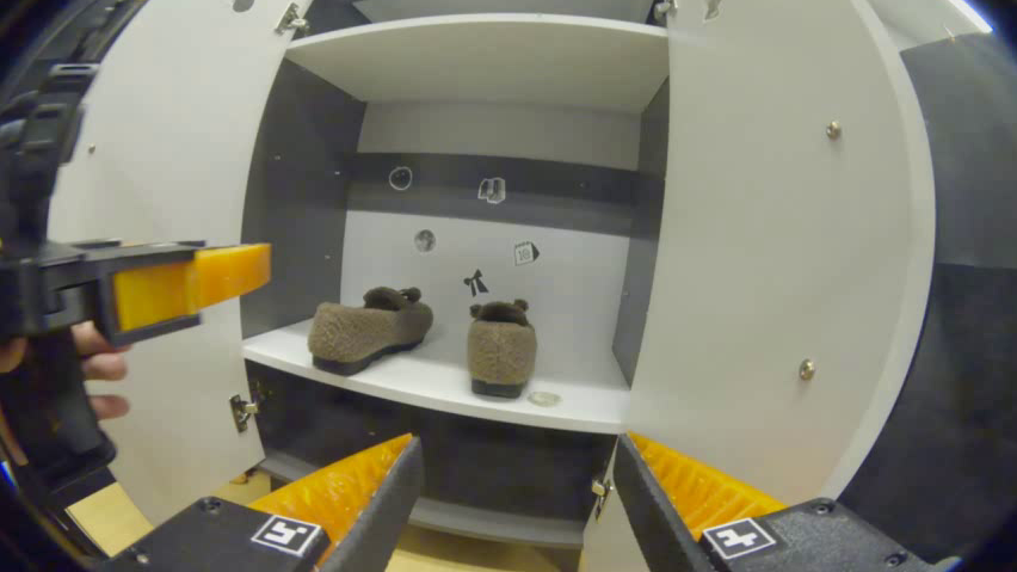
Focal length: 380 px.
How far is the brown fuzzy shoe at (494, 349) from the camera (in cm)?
40.8
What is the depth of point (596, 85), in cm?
48.1
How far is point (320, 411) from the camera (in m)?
0.60
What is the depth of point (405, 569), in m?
0.40
